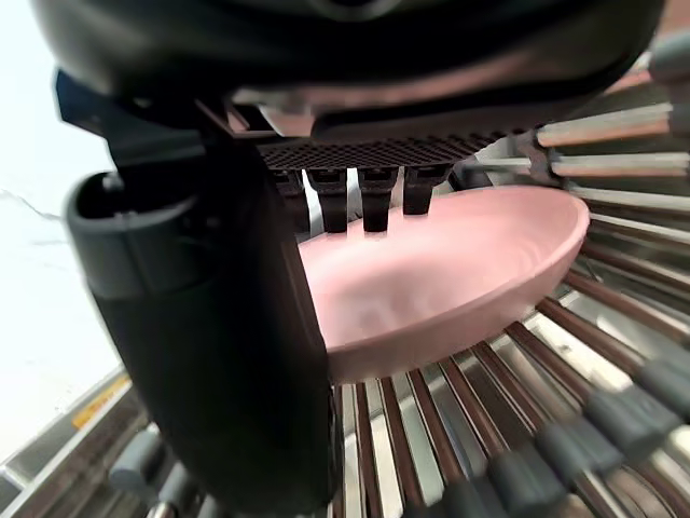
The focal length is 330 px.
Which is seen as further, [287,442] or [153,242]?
[287,442]

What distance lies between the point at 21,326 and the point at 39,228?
148mm

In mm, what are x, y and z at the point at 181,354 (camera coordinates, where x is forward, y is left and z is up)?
(49, 25, -14)

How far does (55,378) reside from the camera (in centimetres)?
47.0

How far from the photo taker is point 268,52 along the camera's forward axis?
0.138 feet

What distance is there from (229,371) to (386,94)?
0.161 ft

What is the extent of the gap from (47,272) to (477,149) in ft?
1.835

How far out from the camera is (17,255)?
42.3cm

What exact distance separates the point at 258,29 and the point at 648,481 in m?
0.156

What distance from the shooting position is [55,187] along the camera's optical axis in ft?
1.325

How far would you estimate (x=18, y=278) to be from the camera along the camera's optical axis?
0.431 m

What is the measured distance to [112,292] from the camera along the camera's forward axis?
0.045 m

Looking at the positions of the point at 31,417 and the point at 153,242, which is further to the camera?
the point at 31,417

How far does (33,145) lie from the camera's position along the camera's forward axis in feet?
1.278

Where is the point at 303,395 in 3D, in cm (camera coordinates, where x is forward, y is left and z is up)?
(6.4, 0.9, -2.6)

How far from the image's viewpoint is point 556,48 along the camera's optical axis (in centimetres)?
4.3

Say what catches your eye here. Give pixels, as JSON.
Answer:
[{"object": "cup", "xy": [453, 271]}]

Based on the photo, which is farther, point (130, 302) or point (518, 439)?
point (518, 439)
